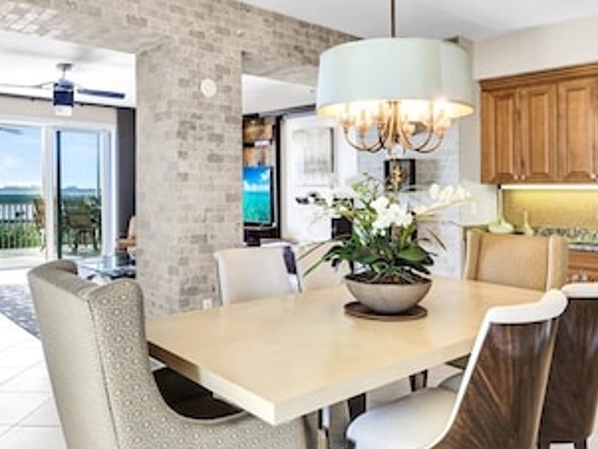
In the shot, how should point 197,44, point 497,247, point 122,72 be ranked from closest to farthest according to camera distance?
1. point 497,247
2. point 197,44
3. point 122,72

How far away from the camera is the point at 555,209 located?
4.87 m

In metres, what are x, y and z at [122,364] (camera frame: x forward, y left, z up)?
(1.42, 0.44, -0.34)

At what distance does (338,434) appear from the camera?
2343 millimetres

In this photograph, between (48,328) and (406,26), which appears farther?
(406,26)

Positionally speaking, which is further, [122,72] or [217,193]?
[122,72]

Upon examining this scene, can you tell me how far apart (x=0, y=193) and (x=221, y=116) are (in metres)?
5.83

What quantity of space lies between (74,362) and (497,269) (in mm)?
2459

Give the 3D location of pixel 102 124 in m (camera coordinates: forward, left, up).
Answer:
(8.95, 3.20, 1.67)

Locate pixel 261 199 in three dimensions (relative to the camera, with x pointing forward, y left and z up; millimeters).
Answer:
(9342, 627, 459)

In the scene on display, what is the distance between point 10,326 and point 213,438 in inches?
177

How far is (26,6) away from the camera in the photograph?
316 centimetres

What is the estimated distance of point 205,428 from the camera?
5.26 feet

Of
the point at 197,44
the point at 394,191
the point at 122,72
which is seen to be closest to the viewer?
the point at 394,191

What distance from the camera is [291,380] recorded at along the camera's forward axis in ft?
5.09

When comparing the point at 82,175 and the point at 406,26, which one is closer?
the point at 406,26

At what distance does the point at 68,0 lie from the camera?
3250 millimetres

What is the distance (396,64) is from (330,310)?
3.63 ft

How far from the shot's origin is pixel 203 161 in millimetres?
3992

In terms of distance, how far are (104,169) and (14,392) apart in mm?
6125

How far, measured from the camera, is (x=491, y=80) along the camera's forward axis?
4.84 meters

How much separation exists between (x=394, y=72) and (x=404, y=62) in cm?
6

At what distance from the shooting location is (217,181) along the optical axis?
160 inches
